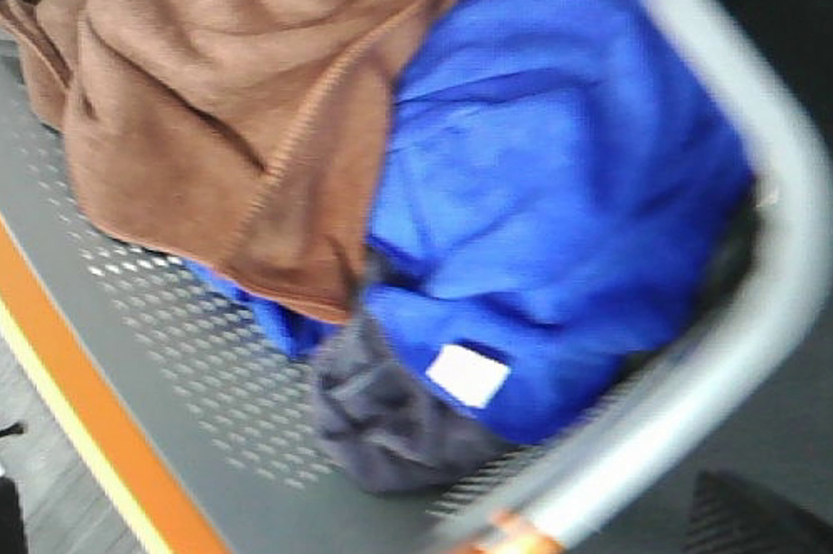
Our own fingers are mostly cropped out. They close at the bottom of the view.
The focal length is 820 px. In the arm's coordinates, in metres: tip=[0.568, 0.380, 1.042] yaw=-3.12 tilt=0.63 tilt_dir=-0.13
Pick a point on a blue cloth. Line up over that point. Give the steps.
Blue cloth: at (560, 204)
Spot straight below the gripper: (741, 254)
Offset right in the image ≈ -0.055 m
Offset up in the image ≈ 0.021 m
Image right, in the arm's axes = (cos(yaw), sin(yaw)) = (cos(-3.12), sin(-3.12)) = (-1.000, -0.022)
Image up, in the arm's axes = (-sin(yaw), cos(yaw)) = (0.022, -1.000)
Move = offset right · image right + offset up · image up = -0.055 · (-1.000, -0.022) + 0.021 · (0.022, -1.000) = (0.055, -0.020) m
Goal = tip + move = (0.568, 0.380) + (0.055, -0.020) = (0.623, 0.360) m
Length of the move = √(0.055² + (-0.020)²) = 0.059 m
Lined up already (within 0.02 m)? 0.059 ≥ 0.02, so no
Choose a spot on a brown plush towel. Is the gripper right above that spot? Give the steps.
Brown plush towel: at (227, 120)
Spot straight below the gripper: (741, 254)
Offset right in the image ≈ -0.218 m
Offset up in the image ≈ 0.046 m
Image right, in the arm's axes = (cos(yaw), sin(yaw)) = (cos(-3.12), sin(-3.12)) = (-1.000, -0.022)
Image up, in the arm's axes = (-sin(yaw), cos(yaw)) = (0.022, -1.000)
Move = offset right · image right + offset up · image up = -0.218 · (-1.000, -0.022) + 0.046 · (0.022, -1.000) = (0.219, -0.041) m
Goal = tip + move = (0.568, 0.380) + (0.219, -0.041) = (0.787, 0.339) m
Length of the move = √(0.219² + (-0.041)²) = 0.223 m
Lined up (within 0.02 m)? 0.223 ≥ 0.02, so no
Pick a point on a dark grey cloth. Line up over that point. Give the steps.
Dark grey cloth: at (376, 423)
Spot straight below the gripper: (741, 254)
Offset right in the image ≈ -0.134 m
Offset up in the image ≈ -0.088 m
Image right, in the arm's axes = (cos(yaw), sin(yaw)) = (cos(-3.12), sin(-3.12)) = (-1.000, -0.022)
Image up, in the arm's axes = (-sin(yaw), cos(yaw)) = (0.022, -1.000)
Move = offset right · image right + offset up · image up = -0.134 · (-1.000, -0.022) + (-0.088) · (0.022, -1.000) = (0.132, 0.091) m
Goal = tip + move = (0.568, 0.380) + (0.132, 0.091) = (0.700, 0.471) m
Length of the move = √(0.132² + 0.091²) = 0.160 m
Lined up already (within 0.02 m)? 0.160 ≥ 0.02, so no
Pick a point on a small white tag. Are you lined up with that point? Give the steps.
Small white tag: at (468, 376)
Spot straight below the gripper: (741, 254)
Offset right in the image ≈ -0.091 m
Offset up in the image ≈ -0.058 m
Image right, in the arm's axes = (cos(yaw), sin(yaw)) = (cos(-3.12), sin(-3.12)) = (-1.000, -0.022)
Image up, in the arm's axes = (-sin(yaw), cos(yaw)) = (0.022, -1.000)
Move = offset right · image right + offset up · image up = -0.091 · (-1.000, -0.022) + (-0.058) · (0.022, -1.000) = (0.090, 0.060) m
Goal = tip + move = (0.568, 0.380) + (0.090, 0.060) = (0.658, 0.440) m
Length of the move = √(0.090² + 0.060²) = 0.108 m
Lined up (within 0.02 m)? 0.108 ≥ 0.02, so no
